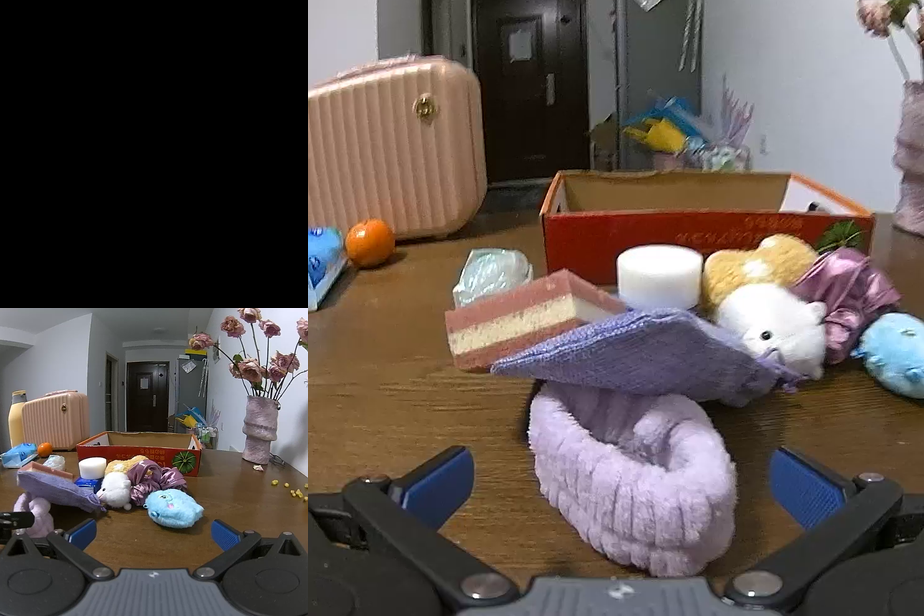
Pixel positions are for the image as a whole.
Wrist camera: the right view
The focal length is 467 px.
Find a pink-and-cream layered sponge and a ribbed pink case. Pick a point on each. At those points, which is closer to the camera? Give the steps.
Pink-and-cream layered sponge: at (514, 319), depth ≈ 21.4 cm
Ribbed pink case: at (376, 144), depth ≈ 50.4 cm
Comparison: 21.4 < 50.4
Closer to the camera: pink-and-cream layered sponge
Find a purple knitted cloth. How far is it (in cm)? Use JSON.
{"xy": [632, 355], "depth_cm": 17.6}
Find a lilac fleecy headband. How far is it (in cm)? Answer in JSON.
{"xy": [639, 473], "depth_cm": 16.5}
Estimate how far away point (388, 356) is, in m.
0.335
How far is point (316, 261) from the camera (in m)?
0.409
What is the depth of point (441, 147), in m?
0.521
